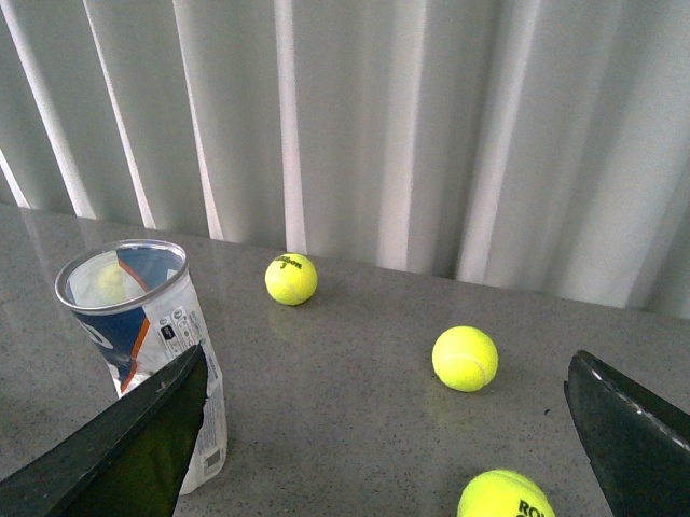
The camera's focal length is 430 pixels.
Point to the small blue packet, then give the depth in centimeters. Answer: no small blue packet in view
What's the distance to the can from the camera position? Round it. Answer: ~26 centimeters
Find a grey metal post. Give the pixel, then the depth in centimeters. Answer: grey metal post not found
Which sits further from the lens, the surface at 80,311 or the surface at 440,488? Answer: the surface at 440,488
How far does the surface at 307,420 lie from the point of view of this shot? Round it. Answer: ~42 centimeters
